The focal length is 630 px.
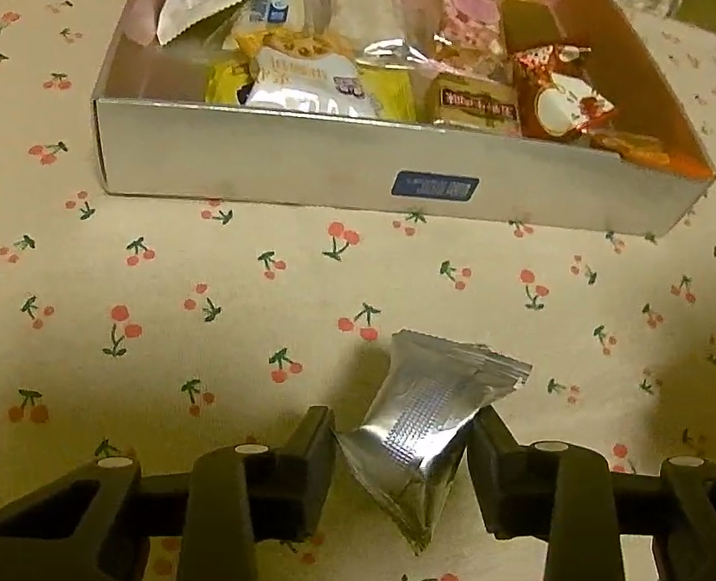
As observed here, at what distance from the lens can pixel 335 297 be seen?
21.7 cm

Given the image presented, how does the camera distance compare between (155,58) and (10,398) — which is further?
(155,58)

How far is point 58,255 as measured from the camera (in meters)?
0.205

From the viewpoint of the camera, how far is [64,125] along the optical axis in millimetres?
238

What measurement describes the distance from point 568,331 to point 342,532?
114 mm

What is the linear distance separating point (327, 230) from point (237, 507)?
15.8 centimetres

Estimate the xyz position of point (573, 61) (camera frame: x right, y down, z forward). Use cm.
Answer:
(10.4, -11.2, 27.6)

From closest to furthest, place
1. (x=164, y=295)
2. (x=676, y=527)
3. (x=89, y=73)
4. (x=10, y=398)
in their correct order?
(x=676, y=527)
(x=10, y=398)
(x=164, y=295)
(x=89, y=73)

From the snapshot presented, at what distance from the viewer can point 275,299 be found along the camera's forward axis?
0.213 meters

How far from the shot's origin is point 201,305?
0.206 meters

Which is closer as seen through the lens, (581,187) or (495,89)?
(581,187)

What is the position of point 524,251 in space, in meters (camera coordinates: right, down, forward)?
(0.067, -0.016, 0.245)

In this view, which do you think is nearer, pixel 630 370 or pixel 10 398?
pixel 10 398

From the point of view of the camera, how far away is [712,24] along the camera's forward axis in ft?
4.201

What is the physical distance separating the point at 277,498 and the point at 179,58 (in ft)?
0.764

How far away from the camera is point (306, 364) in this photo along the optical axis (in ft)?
0.661

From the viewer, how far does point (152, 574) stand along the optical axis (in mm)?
156

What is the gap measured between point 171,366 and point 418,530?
97 millimetres

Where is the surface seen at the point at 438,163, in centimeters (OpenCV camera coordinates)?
(2.9, -4.6, 22.0)

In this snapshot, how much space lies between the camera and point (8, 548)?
66 mm

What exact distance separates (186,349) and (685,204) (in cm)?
21.5

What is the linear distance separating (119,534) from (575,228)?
0.229 meters

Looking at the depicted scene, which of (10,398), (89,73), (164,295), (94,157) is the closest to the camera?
(10,398)
